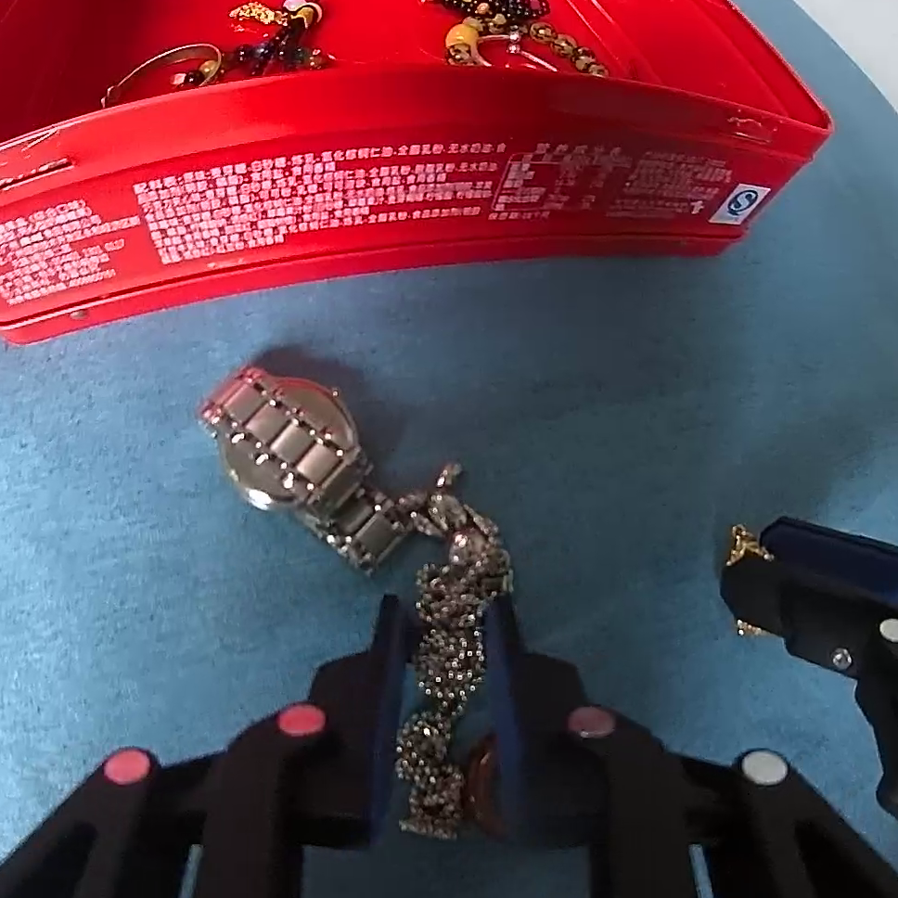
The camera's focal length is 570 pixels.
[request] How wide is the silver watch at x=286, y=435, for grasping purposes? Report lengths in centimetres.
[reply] About 2.7 cm.
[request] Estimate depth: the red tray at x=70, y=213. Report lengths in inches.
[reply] Estimated at 3.5 in.
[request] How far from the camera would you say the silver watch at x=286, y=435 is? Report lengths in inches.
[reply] The silver watch at x=286, y=435 sits about 4.6 in away.
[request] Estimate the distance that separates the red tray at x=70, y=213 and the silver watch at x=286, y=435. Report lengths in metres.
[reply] approx 0.068 m
